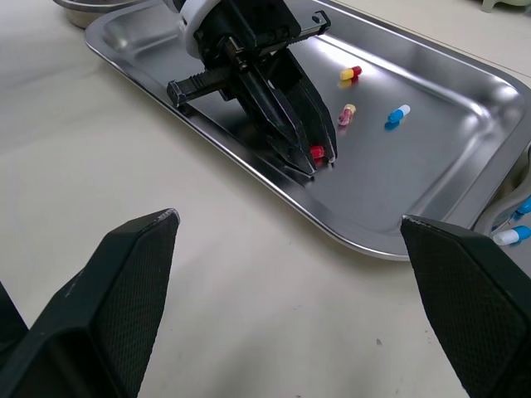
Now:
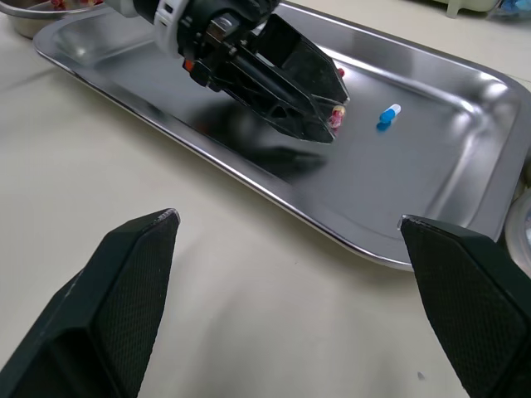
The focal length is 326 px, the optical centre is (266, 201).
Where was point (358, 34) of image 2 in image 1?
[379, 32]
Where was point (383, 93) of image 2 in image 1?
[398, 92]
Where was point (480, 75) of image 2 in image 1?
[492, 78]
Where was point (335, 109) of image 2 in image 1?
[346, 109]
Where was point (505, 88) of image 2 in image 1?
[515, 93]
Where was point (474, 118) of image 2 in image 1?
[482, 121]
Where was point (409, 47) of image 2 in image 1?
[430, 49]
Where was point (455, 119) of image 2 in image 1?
[463, 121]
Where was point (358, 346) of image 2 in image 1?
[332, 314]
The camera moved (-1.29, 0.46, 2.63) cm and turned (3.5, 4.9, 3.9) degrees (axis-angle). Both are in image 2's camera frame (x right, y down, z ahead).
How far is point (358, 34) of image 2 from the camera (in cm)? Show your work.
Match in image 1: (379, 32)
Lens distortion: small
Corrected for the turn = (379, 32) rotated by (-3.5, -4.9, -3.9) degrees = (335, 54)
Disparity in x = 335 - 358 = -23 px
Pixels from centre = 335 - 266 = 69 px
Depth = (focal length × move right - pixels from centre × move ahead) / disparity = (326 × (-1.29) - 69 × 2.63) / (-23) = (-420.54 - 181.47) / (-23) = -602.01 / (-23) = 26.2 cm
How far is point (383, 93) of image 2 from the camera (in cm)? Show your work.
Match in image 1: (398, 92)
Lens distortion: small
Corrected for the turn = (398, 92) rotated by (-3.5, -4.9, -3.9) degrees = (358, 109)
Disparity in x = 358 - 383 = -25 px
Pixels from centre = 358 - 266 = 92 px
Depth = (focal length × move right - pixels from centre × move ahead) / disparity = (326 × (-1.29) - 92 × 2.63) / (-25) = (-420.54 - 241.96) / (-25) = -662.5 / (-25) = 26.5 cm
